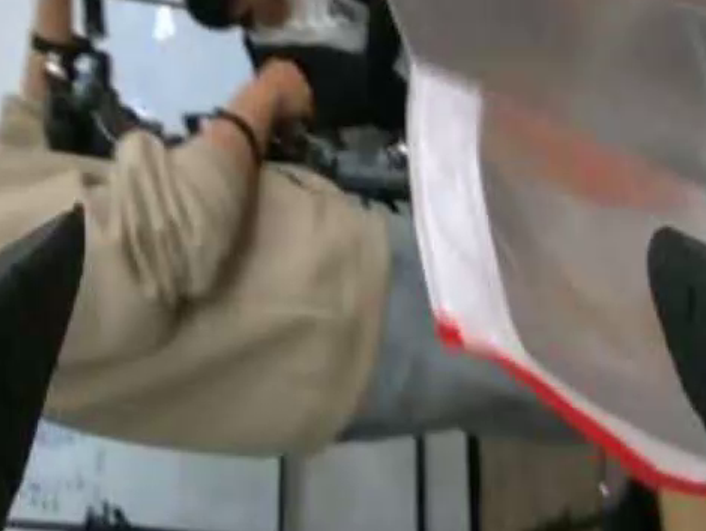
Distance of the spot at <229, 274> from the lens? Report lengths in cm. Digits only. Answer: 89.1
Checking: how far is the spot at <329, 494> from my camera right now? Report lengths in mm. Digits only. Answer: 2554
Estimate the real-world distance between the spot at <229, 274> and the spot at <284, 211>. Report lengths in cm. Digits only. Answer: 10.0
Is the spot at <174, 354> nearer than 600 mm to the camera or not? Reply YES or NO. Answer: NO
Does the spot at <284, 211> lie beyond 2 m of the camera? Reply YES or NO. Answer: NO
